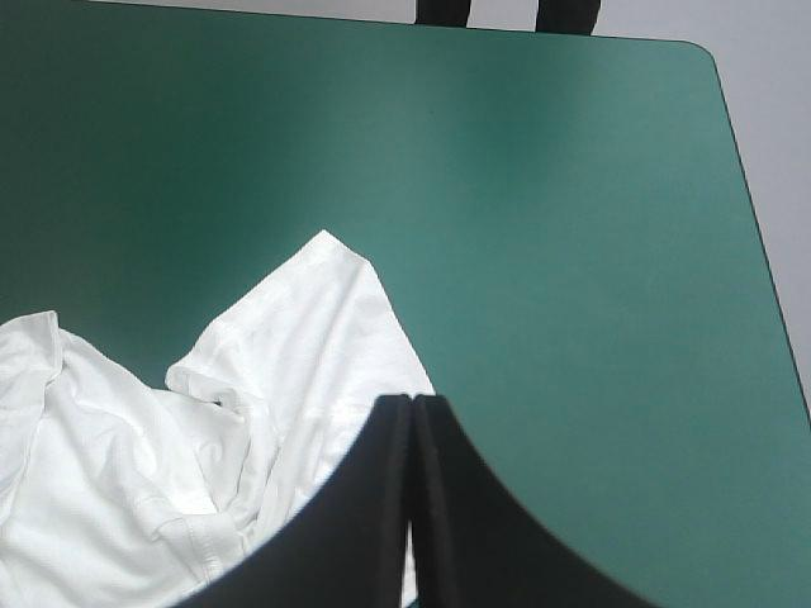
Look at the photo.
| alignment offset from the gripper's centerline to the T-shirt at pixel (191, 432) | 157 mm to the left and 198 mm down. |
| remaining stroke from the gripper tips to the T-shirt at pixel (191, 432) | 286 mm. |
